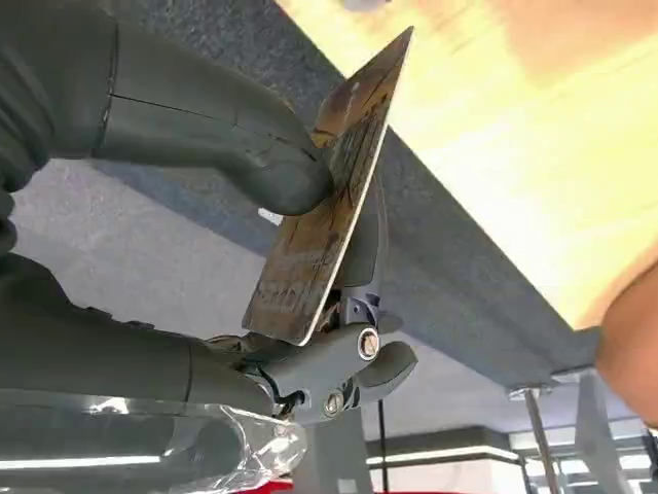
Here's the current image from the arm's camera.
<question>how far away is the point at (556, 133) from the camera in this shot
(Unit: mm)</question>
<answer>Around 259 millimetres.</answer>
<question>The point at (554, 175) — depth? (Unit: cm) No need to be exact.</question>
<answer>29 centimetres, roughly.</answer>
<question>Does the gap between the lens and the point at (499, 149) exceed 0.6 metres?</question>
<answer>no</answer>
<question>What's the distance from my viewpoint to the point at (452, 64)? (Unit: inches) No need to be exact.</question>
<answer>Roughly 9 inches from the viewpoint.</answer>
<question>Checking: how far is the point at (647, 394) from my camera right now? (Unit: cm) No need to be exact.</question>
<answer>Roughly 44 centimetres.</answer>
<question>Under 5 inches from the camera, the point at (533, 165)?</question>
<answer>no</answer>
